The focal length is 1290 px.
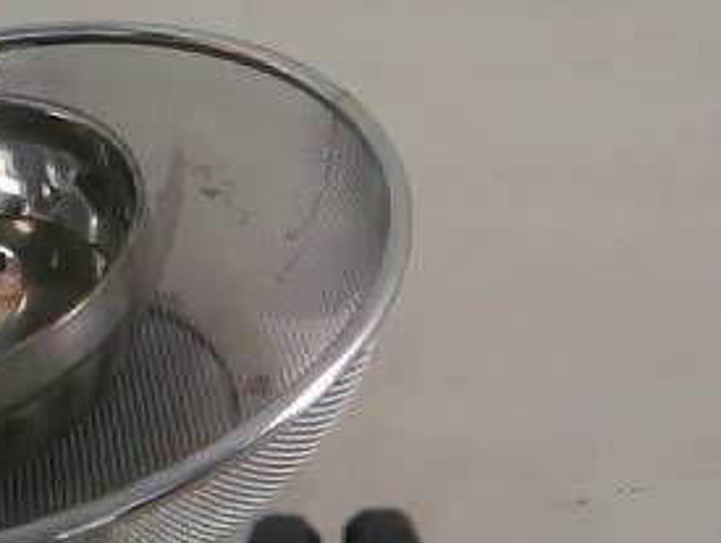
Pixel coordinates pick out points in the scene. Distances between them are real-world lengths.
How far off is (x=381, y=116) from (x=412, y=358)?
0.145 meters

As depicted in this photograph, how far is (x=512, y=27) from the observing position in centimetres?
56.2

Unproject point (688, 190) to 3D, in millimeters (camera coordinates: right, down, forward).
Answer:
(114, -28, 454)

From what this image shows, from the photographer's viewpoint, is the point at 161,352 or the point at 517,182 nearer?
the point at 161,352

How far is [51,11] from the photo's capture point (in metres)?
0.607

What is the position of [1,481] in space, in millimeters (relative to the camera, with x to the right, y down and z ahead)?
(-91, 53, 325)

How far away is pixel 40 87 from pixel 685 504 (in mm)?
230

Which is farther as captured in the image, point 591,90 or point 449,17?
point 449,17

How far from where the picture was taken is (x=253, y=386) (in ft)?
1.224

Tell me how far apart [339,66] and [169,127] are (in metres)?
0.147

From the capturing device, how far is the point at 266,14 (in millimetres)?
588

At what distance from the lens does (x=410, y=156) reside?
485mm

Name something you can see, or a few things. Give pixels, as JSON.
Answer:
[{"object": "mesh bowl", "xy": [381, 221]}]

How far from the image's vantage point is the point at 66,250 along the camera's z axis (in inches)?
14.68

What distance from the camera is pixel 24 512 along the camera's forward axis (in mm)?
325

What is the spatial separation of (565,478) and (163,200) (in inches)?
6.16

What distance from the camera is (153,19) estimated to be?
0.592 m

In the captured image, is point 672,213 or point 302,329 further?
point 672,213
